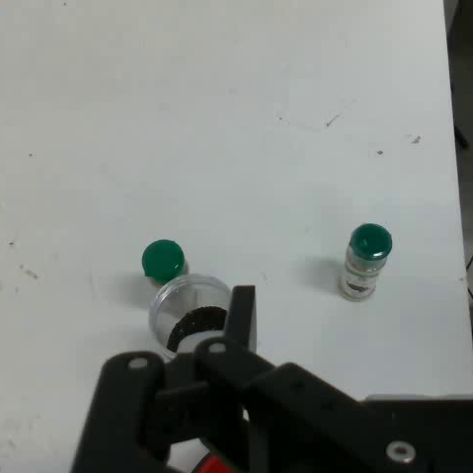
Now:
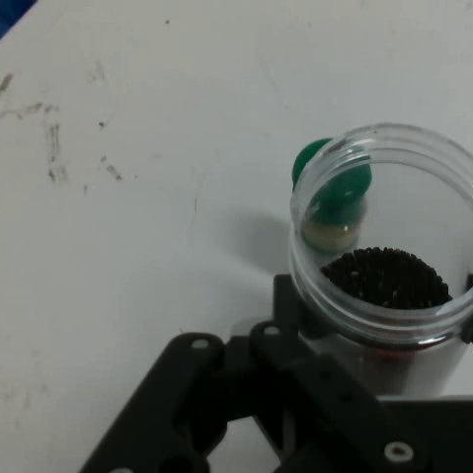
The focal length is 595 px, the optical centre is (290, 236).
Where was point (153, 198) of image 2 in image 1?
[63, 284]
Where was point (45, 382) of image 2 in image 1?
[36, 414]
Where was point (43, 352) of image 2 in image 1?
[28, 397]
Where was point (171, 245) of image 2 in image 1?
[84, 310]
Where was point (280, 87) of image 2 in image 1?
[123, 183]
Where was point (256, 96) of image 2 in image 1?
[109, 194]
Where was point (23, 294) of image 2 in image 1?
[2, 368]
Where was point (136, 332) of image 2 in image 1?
[80, 369]
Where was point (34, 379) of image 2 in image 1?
[29, 414]
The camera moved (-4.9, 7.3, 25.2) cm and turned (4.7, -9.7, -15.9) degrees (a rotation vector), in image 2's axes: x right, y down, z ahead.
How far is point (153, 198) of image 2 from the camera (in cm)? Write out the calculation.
In image 1: (63, 284)
Lens distortion: small
Corrected for the turn = (63, 284) rotated by (-4.7, 9.7, 15.9) degrees = (160, 281)
Parallax in y = 281 - 198 = 83 px
Pixels from centre = 281 - 236 = 45 px
Depth = (focal length × move down - pixels from centre × move ahead) / parallax = (595 × 7.3 - 45 × 25.2) / 83 = (4343.5 - 1134) / 83 = 3209.5 / 83 = 38.7 cm
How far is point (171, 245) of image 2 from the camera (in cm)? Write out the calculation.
In image 1: (84, 310)
Lens distortion: small
Corrected for the turn = (84, 310) rotated by (-4.7, 9.7, 15.9) degrees = (171, 311)
Parallax in y = 311 - 245 = 66 px
Pixels from centre = 311 - 236 = 75 px
Depth = (focal length × move down - pixels from centre × move ahead) / parallax = (595 × 7.3 - 75 × 25.2) / 66 = (4343.5 - 1890) / 66 = 2453.5 / 66 = 37.2 cm
